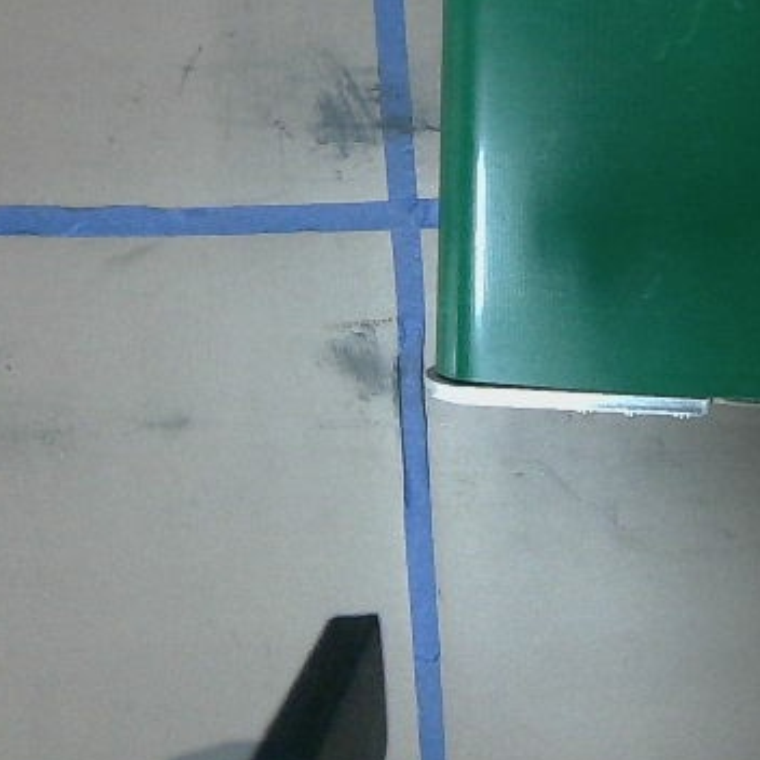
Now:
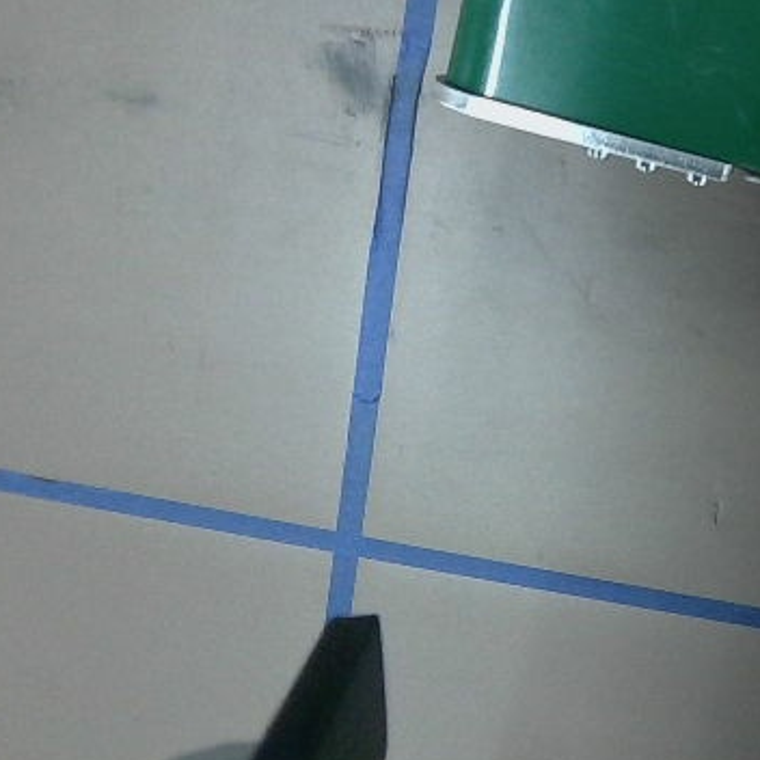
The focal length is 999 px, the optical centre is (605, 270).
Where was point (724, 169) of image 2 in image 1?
[702, 405]
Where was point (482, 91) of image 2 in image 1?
[470, 380]
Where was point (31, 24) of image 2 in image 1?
[69, 378]
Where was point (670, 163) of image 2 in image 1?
[653, 408]
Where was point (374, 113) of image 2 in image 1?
[385, 393]
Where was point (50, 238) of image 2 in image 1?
[113, 564]
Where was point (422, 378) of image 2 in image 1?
[476, 629]
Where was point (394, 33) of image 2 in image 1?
[390, 320]
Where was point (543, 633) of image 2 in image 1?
out of view
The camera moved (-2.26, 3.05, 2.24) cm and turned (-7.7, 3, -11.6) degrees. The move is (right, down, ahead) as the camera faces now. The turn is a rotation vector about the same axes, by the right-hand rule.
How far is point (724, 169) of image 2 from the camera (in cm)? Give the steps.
In image 1: (702, 405)
Lens distortion: small
Without the rotation = (702, 405) rotated by (7.7, -3, 11.6) degrees = (634, 282)
Disparity in y = 282 - 169 = 113 px
Pixels from centre = 282 - 270 = 12 px
Depth = (focal length * move down - pixels from centre * move ahead) / disparity = (999 * 3.05 - 12 * 2.24) / 113 = (3046.95 - 26.88) / 113 = 3020.07 / 113 = 26.7 cm
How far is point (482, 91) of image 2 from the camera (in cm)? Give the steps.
In image 1: (470, 380)
Lens distortion: small
Without the rotation = (470, 380) rotated by (7.7, -3, 11.6) degrees = (411, 212)
Disparity in y = 212 - 91 = 121 px
Pixels from centre = 212 - 270 = -58 px
Depth = (focal length * move down - pixels from centre * move ahead) / disparity = (999 * 3.05 - (-58) * 2.24) / 121 = (3046.95 - (-129.92)) / 121 = 3176.87 / 121 = 26.3 cm
